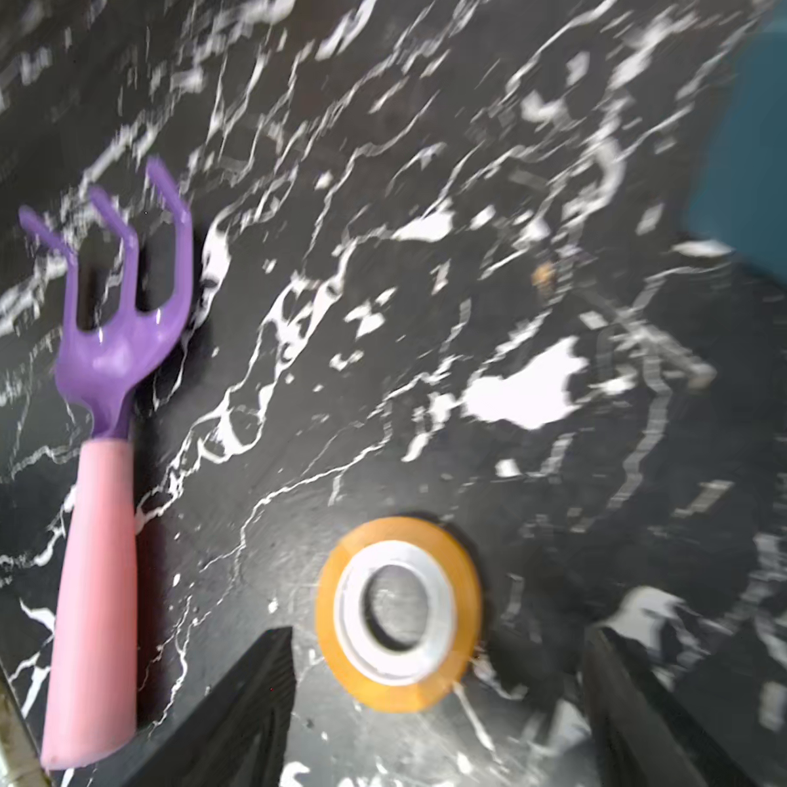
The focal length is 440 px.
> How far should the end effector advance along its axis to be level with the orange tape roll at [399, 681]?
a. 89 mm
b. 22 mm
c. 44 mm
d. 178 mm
b. 22 mm
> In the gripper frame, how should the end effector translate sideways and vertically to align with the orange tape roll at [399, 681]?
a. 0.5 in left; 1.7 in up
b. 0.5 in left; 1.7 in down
b. 0.5 in left; 1.7 in down
